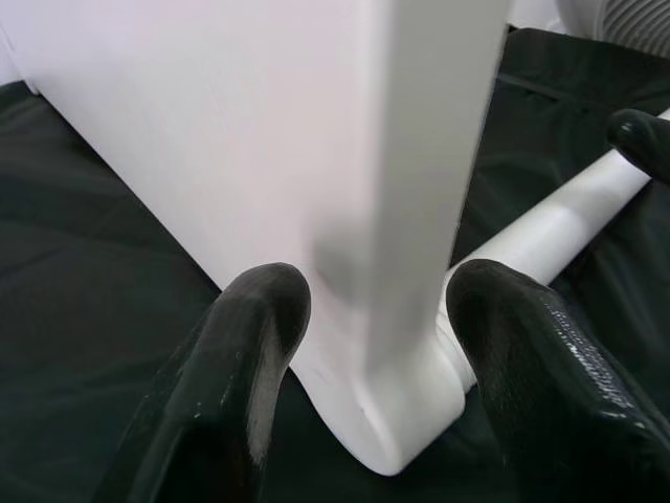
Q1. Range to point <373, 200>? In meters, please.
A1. 0.09 m.

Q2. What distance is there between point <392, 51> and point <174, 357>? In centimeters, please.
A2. 6 cm.

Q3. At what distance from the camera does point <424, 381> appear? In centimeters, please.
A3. 15 cm.

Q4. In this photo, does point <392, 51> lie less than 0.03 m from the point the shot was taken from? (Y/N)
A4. N.

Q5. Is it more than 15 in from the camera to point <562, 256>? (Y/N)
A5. N.

